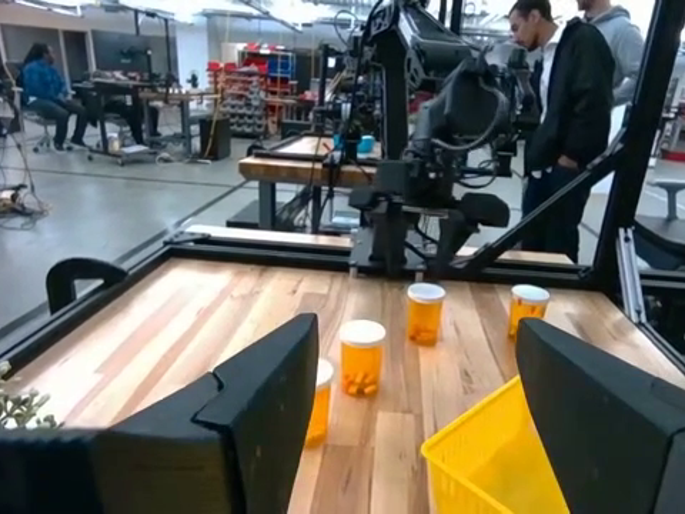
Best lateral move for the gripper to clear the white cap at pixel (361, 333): right.
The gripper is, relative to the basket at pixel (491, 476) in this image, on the left.
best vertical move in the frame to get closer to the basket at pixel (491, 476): down
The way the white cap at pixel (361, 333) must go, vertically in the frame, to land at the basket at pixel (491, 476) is down.
